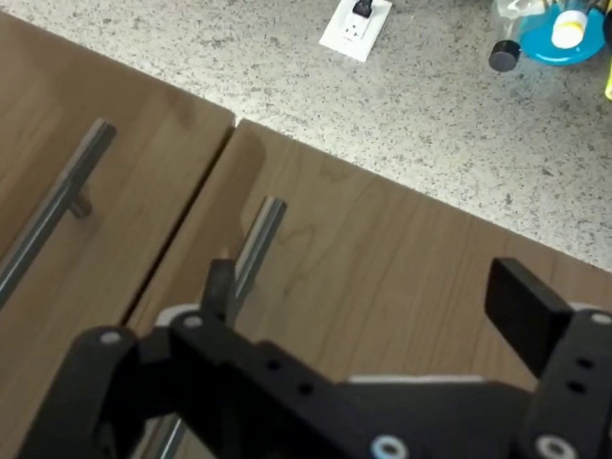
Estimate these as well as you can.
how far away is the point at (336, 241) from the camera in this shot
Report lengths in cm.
That's 24.9 cm.
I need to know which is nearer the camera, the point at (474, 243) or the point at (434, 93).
That's the point at (474, 243).
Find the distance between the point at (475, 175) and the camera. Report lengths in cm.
Its depth is about 61.9 cm.
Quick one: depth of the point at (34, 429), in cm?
Depth: 7.9 cm.
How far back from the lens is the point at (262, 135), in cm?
26.4 cm, roughly.
